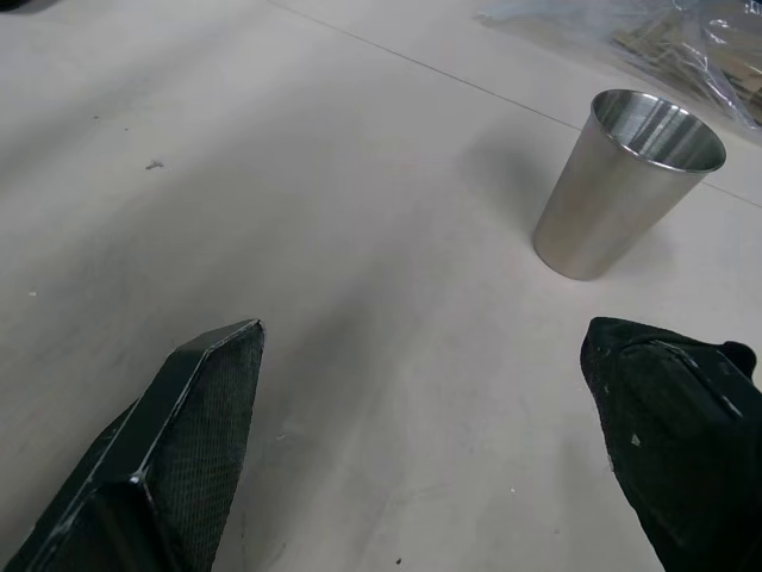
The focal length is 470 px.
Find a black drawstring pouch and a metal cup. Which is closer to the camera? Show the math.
Black drawstring pouch: at (679, 399), depth ~ 6.8 cm
Metal cup: at (601, 199), depth ~ 20.8 cm
Depths: 6.8 < 20.8
Closer: black drawstring pouch
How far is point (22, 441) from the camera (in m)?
0.140
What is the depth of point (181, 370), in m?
0.073
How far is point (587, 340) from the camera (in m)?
0.096
